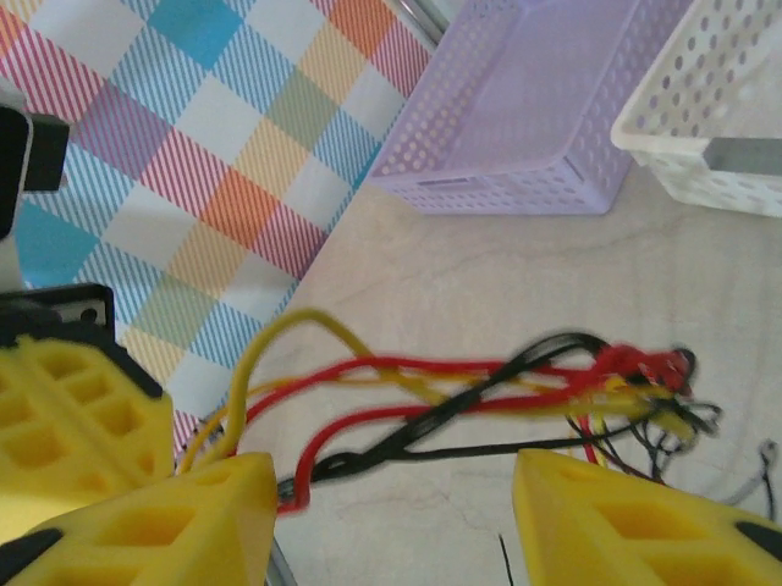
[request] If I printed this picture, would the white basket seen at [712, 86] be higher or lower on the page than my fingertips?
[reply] higher
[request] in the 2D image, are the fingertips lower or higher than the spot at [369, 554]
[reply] higher
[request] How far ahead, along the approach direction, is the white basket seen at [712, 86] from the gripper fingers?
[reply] 28.4cm
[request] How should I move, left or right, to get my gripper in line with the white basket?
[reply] right
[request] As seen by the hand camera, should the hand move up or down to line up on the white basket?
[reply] up
